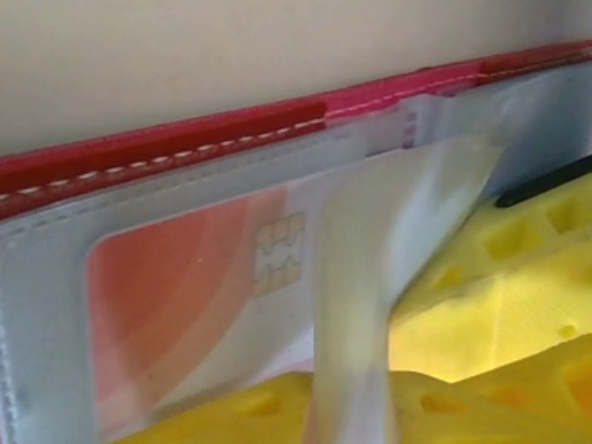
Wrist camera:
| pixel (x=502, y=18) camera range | 11.5 centimeters. |
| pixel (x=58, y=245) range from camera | 7.0 centimeters. |
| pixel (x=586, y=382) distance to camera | 8.8 centimeters. |
